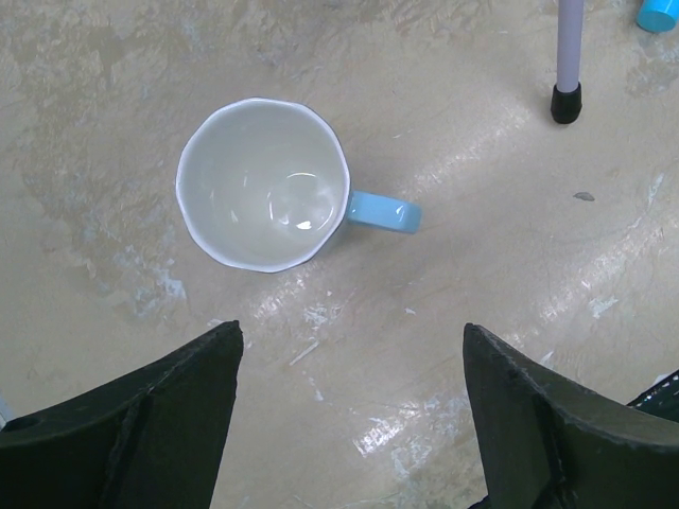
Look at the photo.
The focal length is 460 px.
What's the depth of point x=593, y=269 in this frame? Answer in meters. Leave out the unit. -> 0.307
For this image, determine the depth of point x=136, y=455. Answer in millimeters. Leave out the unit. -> 84
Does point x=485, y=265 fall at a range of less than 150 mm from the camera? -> no
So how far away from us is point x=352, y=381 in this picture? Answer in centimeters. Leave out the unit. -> 32.6
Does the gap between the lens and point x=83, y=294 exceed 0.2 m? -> yes
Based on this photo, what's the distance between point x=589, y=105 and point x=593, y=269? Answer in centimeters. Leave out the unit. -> 11.5
